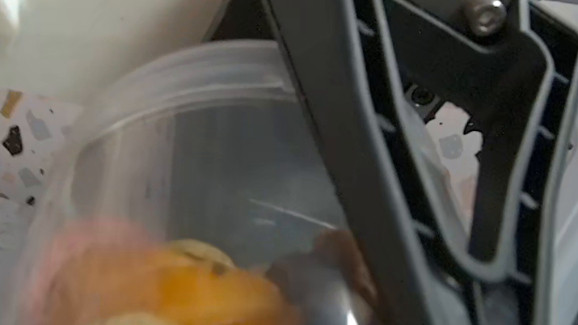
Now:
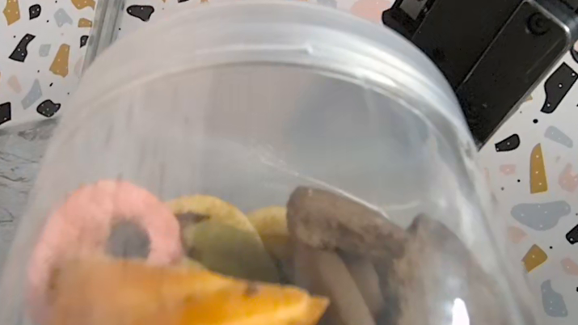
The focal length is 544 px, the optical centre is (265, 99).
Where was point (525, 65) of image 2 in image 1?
moved
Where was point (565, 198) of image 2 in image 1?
hidden
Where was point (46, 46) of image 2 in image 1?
out of view
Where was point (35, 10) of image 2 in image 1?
out of view
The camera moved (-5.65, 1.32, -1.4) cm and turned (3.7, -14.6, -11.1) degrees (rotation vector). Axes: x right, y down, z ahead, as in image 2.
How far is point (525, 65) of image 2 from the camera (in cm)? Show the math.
In image 1: it moved, so can't triangulate
Depth by eye ≈ 19.0 cm
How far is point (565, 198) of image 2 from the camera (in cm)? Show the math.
In image 1: hidden, so can't triangulate
Depth by eye ≈ 65.6 cm
